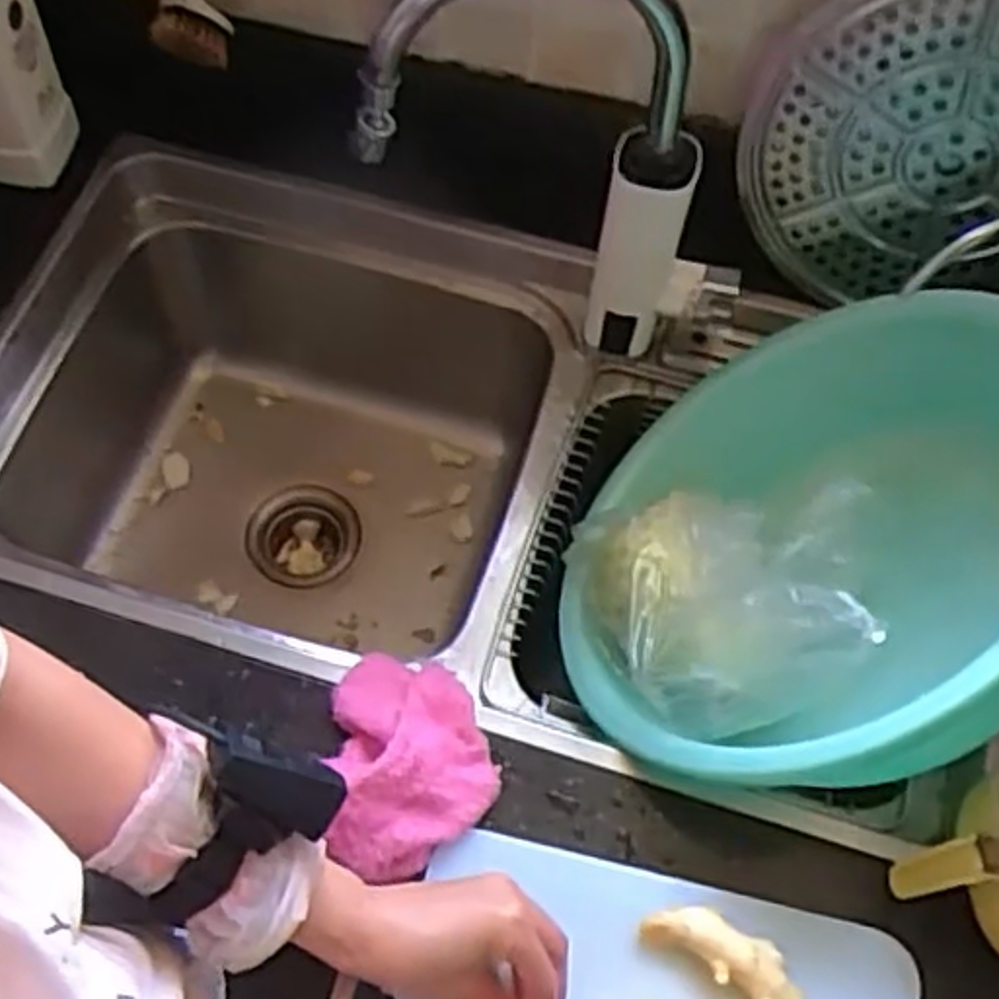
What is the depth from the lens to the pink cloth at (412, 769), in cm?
71.1
